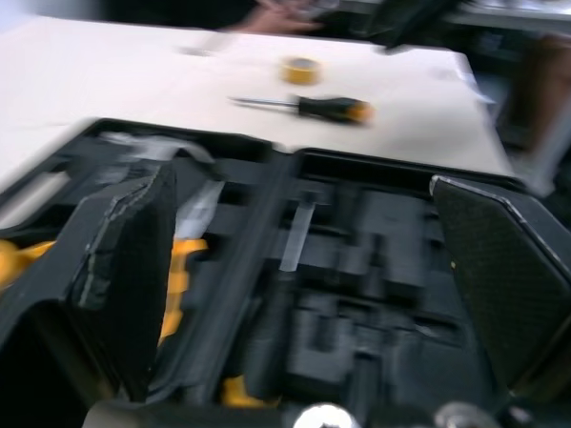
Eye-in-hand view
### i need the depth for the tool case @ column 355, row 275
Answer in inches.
8.7 in

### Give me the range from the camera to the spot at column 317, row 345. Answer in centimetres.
19.1 cm

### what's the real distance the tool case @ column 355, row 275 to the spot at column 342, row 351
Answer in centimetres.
4.6 cm

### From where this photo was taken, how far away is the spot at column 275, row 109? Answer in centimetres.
45.9 cm

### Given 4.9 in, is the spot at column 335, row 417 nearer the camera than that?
yes

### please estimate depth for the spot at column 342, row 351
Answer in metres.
0.191 m

